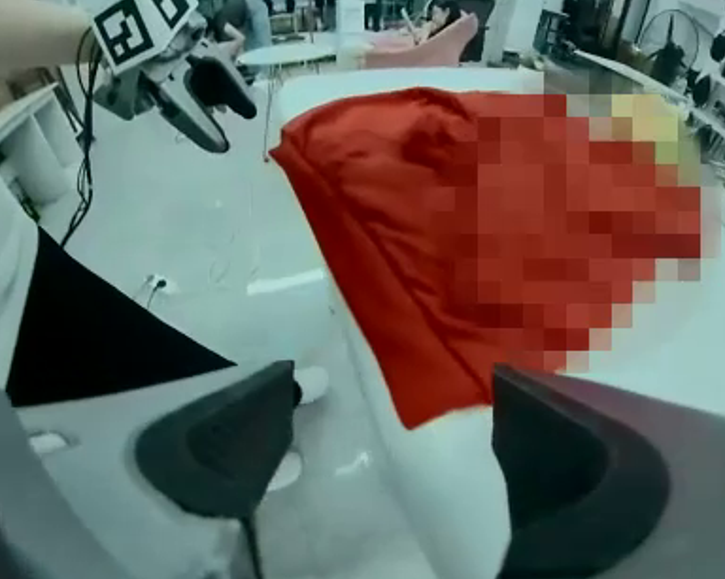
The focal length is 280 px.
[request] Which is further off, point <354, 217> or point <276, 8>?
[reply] point <276, 8>
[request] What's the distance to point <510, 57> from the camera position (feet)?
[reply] 10.0 ft
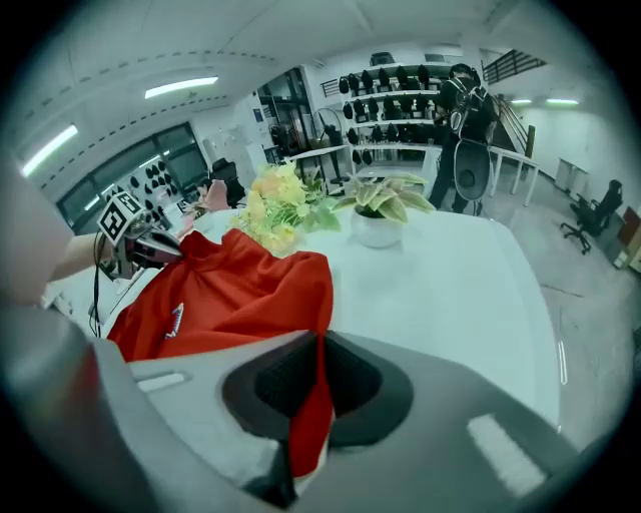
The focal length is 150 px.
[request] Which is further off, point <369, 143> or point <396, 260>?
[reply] point <369, 143>
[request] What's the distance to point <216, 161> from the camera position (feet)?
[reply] 7.0 ft
